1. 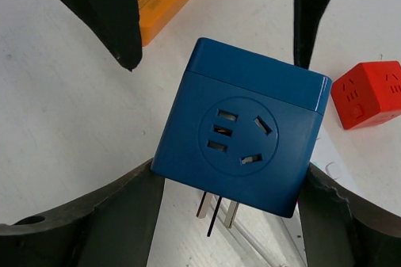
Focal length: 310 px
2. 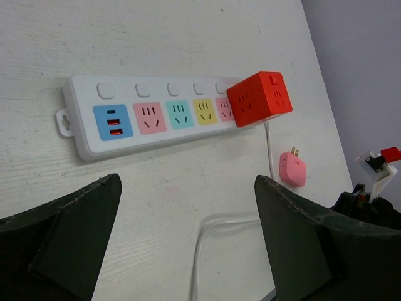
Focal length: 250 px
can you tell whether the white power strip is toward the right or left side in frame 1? right
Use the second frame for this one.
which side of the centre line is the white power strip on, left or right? left
